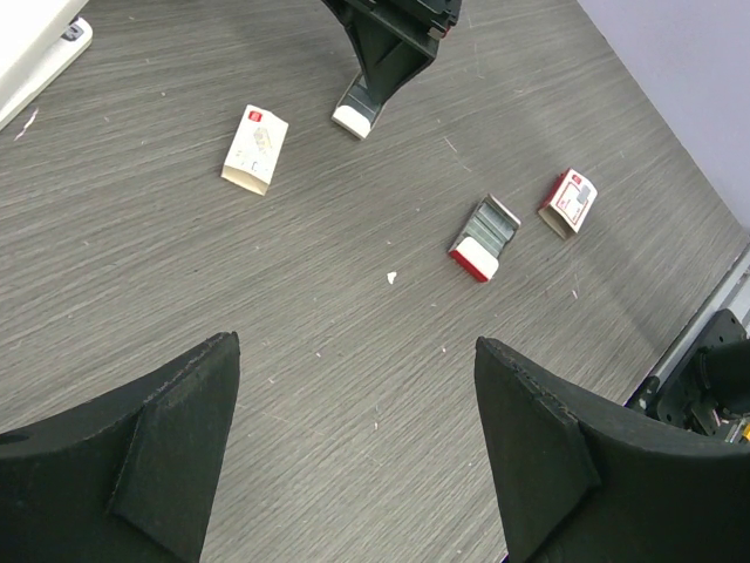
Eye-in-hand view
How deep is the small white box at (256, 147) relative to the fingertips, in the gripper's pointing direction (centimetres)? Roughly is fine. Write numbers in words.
twenty centimetres
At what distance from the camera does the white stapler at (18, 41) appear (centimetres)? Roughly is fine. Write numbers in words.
twenty-six centimetres
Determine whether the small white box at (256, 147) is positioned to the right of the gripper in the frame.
no
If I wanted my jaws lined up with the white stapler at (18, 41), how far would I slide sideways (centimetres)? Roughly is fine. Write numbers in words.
eighteen centimetres to the left
